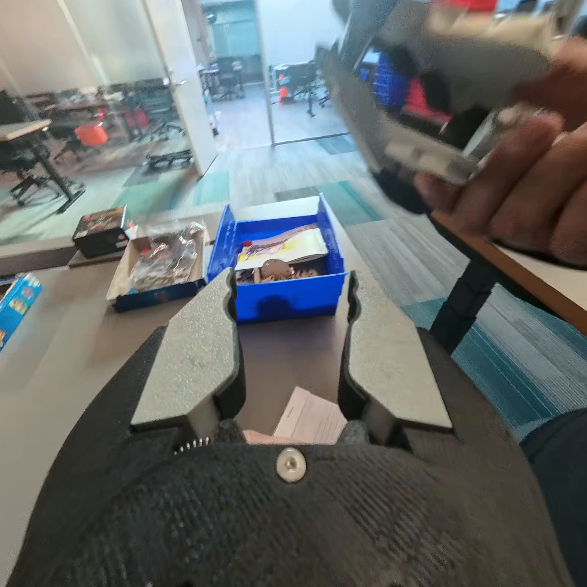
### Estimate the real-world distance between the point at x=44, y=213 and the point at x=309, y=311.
3.752 m

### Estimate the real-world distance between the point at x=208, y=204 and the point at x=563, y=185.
2.826 m

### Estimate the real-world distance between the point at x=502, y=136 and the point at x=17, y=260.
0.980 m

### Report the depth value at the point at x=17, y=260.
0.646 m

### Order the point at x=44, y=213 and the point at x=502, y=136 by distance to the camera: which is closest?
the point at x=502, y=136

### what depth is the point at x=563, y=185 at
0.104 m

